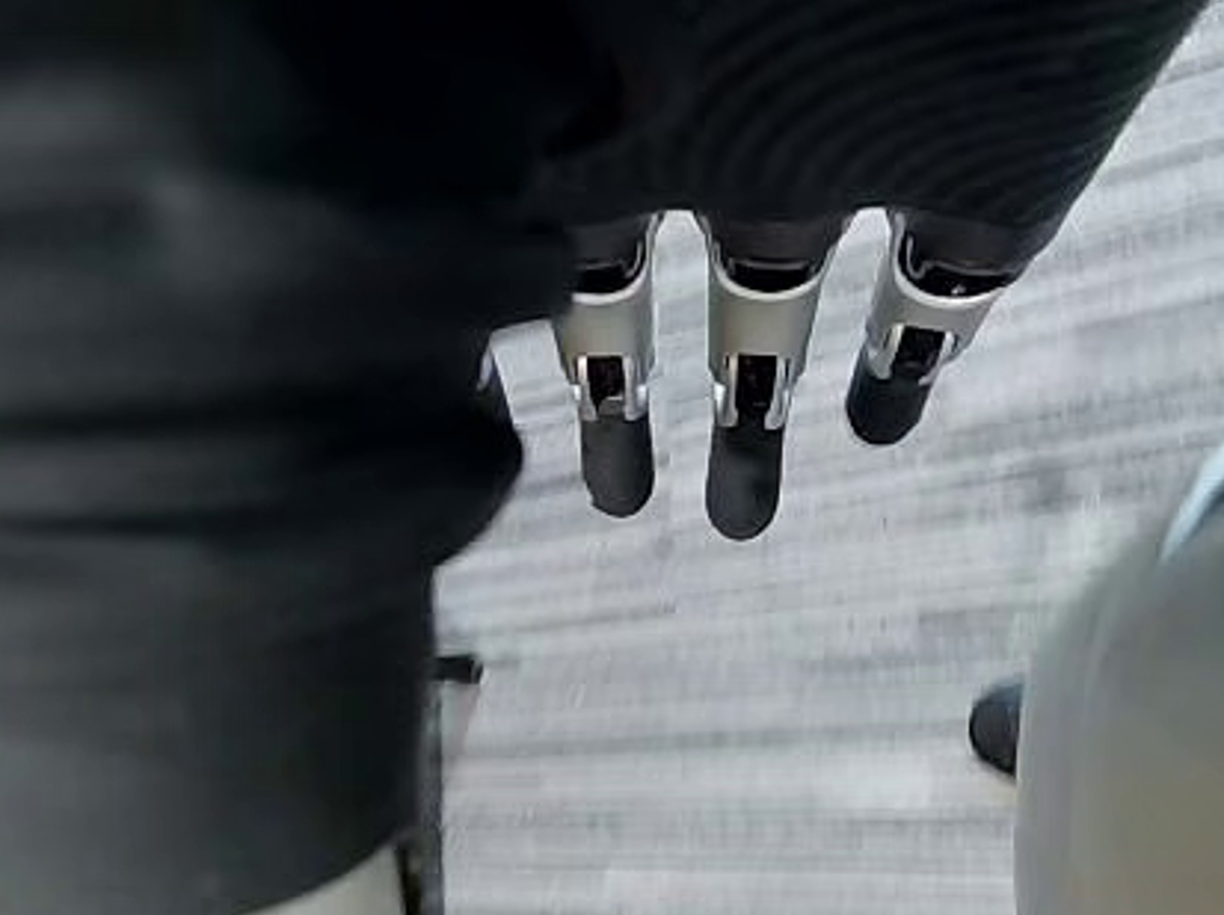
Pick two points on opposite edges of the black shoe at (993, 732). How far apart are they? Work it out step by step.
Real size: about 5.0 cm
Edge pixels: (991, 766), (998, 684)
Size in the image = sqrt((998 - 991)^2 + (766 - 684)^2) = 82 px
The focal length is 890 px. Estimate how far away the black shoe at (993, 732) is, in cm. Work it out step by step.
Depth = focal length * real size / size in the image = 890 * 5.0 / 82 = 54.3 cm
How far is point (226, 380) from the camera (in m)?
0.045
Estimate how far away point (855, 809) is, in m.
0.577
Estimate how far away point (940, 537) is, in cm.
56.7
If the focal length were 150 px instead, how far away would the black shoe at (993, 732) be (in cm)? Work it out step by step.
Depth = focal length * real size / size in the image = 150 * 5.0 / 82 = 9.1 cm
